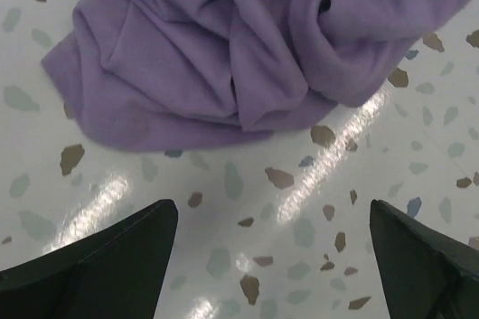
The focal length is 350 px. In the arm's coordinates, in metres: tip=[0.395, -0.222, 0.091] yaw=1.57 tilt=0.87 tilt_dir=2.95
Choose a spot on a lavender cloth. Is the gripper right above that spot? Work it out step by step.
Lavender cloth: pixel (211, 39)
Going straight down, the gripper lands at: (249, 188)
Offset right in the picture ≈ -0.024 m
Offset up in the picture ≈ 0.083 m
Picture right, in the arm's axes = (cos(yaw), sin(yaw)) = (cos(1.57), sin(1.57)) = (0.001, 1.000)
Picture up, in the arm's axes = (-sin(yaw), cos(yaw)) = (-1.000, 0.001)
Move = offset right × picture right + offset up × picture up = -0.024 × (0.001, 1.000) + 0.083 × (-1.000, 0.001) = (-0.083, -0.024) m
Target = tip + move = (0.395, -0.222) + (-0.083, -0.024) = (0.312, -0.246) m
Distance to move = √((-0.083)² + (-0.024)²) = 0.086 m
Lined up (within 0.02 m)? 0.086 ≥ 0.02, so no
